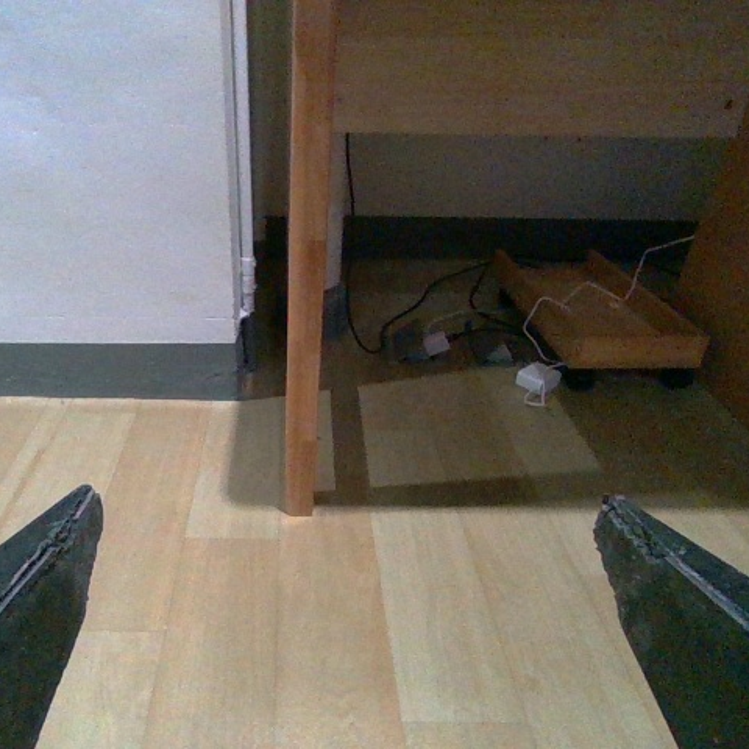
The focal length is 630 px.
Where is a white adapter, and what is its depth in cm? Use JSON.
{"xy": [534, 378], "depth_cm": 108.9}
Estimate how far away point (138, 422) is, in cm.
100.2
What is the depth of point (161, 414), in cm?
101.9
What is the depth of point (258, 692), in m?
0.627
